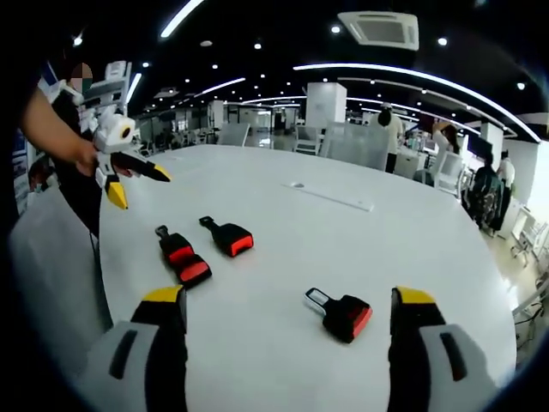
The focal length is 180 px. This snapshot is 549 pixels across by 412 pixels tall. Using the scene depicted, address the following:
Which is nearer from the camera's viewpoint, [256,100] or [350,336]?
[350,336]

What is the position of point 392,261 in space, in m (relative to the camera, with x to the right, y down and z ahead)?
(0.213, 0.097, 0.289)

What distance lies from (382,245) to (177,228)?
44.0 cm

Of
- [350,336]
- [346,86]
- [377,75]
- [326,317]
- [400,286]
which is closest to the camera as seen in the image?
[350,336]

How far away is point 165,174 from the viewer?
0.281m

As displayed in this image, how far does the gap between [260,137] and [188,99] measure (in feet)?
10.836

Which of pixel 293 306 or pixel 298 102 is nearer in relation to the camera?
pixel 293 306

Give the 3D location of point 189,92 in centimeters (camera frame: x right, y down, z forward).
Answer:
(-328.9, -425.5, 487.4)

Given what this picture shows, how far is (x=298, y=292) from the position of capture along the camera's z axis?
235mm

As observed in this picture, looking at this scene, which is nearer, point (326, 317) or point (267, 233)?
point (326, 317)

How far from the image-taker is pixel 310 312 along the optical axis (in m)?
0.204

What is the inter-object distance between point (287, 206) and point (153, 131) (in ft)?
22.850

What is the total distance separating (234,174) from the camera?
71.4 cm

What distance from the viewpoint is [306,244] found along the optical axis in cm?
33.4

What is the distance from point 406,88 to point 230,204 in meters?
6.347

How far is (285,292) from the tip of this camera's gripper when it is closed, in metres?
0.120

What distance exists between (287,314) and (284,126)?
6.503 metres

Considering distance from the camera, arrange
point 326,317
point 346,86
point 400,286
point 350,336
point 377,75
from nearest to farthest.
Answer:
point 350,336, point 326,317, point 400,286, point 377,75, point 346,86

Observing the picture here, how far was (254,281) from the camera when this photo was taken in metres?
0.250

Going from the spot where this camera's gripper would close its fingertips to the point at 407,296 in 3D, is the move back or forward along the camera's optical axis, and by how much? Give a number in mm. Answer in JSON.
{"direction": "back", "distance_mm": 48}

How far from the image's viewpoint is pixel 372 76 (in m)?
3.601

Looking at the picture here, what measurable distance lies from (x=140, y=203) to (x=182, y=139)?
19.423 feet

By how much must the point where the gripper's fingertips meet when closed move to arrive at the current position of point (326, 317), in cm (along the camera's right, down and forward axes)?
(4.8, 6.0, 5.1)

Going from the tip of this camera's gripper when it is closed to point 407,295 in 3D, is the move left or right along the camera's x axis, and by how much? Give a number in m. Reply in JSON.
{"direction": "right", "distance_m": 0.070}

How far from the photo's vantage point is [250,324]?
18.6 centimetres

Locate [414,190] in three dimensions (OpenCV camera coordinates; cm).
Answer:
(65.6, -9.7, 70.8)

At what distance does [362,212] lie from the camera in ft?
1.530
